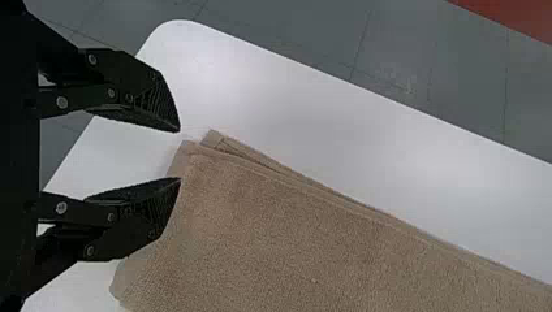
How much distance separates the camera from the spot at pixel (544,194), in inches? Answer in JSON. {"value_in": 13.1}
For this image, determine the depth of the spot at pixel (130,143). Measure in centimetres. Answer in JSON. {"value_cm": 27.5}
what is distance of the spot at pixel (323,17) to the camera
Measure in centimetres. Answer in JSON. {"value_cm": 150.3}
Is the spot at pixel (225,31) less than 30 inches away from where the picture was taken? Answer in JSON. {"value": false}
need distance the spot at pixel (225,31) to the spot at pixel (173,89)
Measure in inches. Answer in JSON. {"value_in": 46.9}
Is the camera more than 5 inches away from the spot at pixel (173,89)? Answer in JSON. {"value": true}
